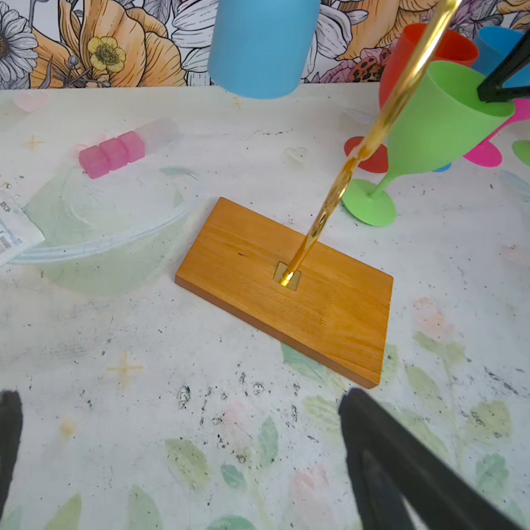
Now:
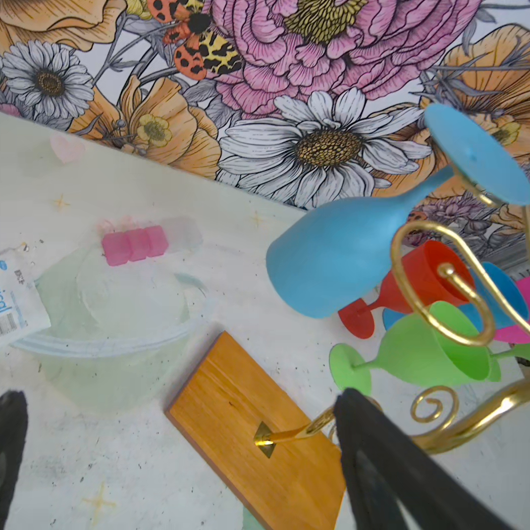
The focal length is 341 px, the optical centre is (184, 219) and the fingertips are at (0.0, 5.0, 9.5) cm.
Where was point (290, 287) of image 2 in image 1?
[238, 83]
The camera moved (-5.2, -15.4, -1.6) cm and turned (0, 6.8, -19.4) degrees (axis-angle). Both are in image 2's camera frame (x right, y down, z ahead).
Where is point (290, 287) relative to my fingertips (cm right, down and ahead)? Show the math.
Match in image 1: (238, 83)
Lens distortion: small
With the camera's turn undone = (238, 83) rotated by (0, -6.8, 19.4) degrees = (239, 104)
Disparity in y = 104 − 287 = -183 px
Pixels from centre = 104 − 219 = -115 px
Depth = (focal length × move down − pixels from centre × move ahead) / disparity = (341 × (-15.4) − (-115) × (-1.6)) / (-183) = (-5251.4 − 184) / (-183) = -5435.4 / (-183) = 29.7 cm
Right of the camera ≈ 9.3 cm
Down from the camera ≈ 5.6 cm
Offset = (right, down, depth) − fingertips = (9.3, 5.6, 29.7) − (0.0, 5.0, 9.5) = (9.3, 0.6, 20.2) cm
Between the fingers? no
